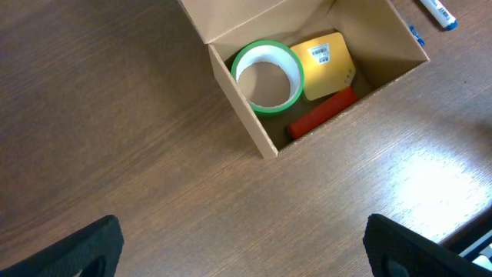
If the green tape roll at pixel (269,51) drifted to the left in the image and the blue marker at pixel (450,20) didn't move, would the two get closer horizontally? no
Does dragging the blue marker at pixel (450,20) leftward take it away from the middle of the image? no
